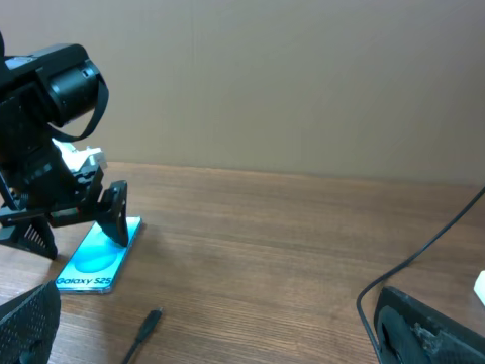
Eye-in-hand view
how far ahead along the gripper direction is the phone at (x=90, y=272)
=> 0.223 m.
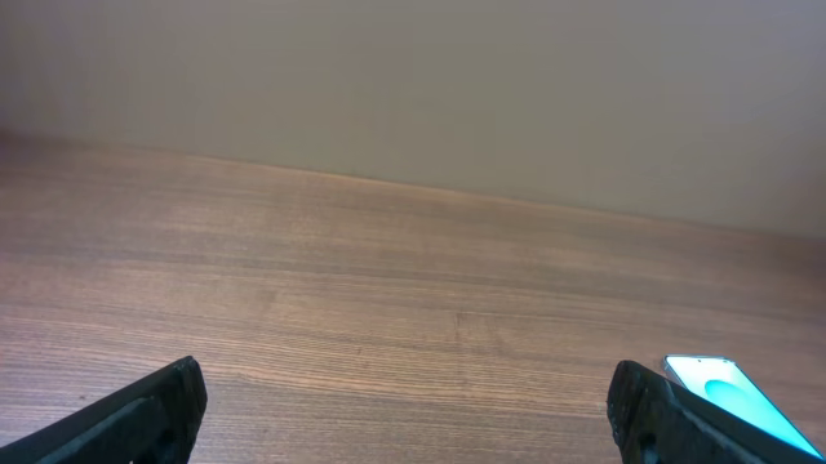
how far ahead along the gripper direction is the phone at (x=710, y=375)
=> 0.192 m.
